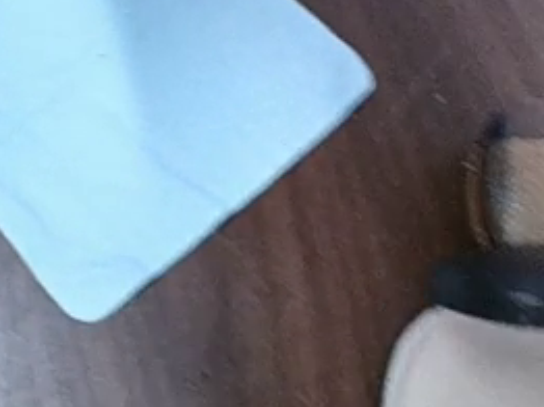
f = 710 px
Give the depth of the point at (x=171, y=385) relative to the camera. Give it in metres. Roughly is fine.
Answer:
0.21 metres
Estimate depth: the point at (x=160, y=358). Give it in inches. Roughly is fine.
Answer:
9 inches
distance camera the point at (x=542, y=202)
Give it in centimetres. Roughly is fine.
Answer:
21 centimetres
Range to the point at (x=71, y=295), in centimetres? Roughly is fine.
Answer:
22 centimetres
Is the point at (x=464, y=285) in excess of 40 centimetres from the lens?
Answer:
no
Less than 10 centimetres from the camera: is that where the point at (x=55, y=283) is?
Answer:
no
